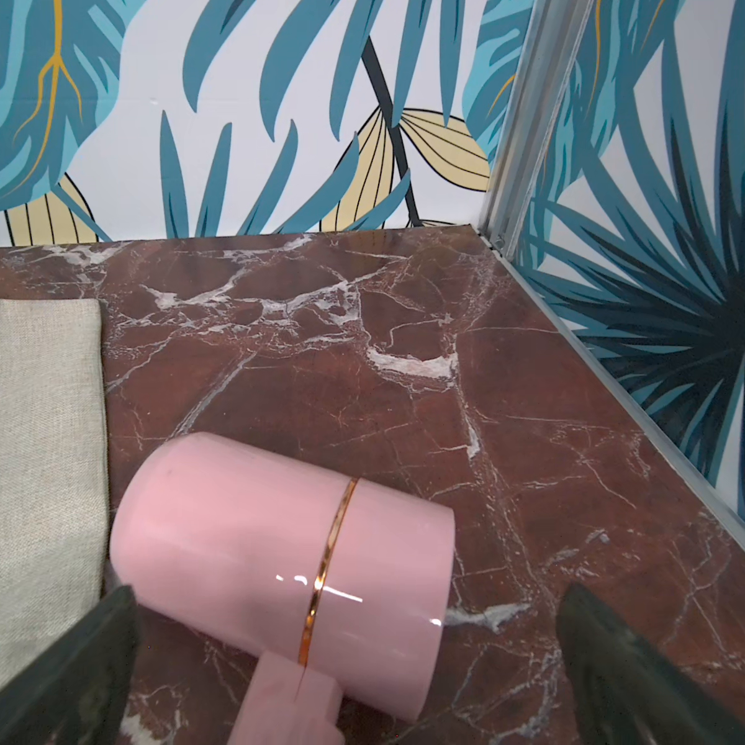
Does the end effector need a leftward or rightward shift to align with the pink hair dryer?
left
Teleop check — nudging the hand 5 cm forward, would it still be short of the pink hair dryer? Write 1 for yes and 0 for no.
0
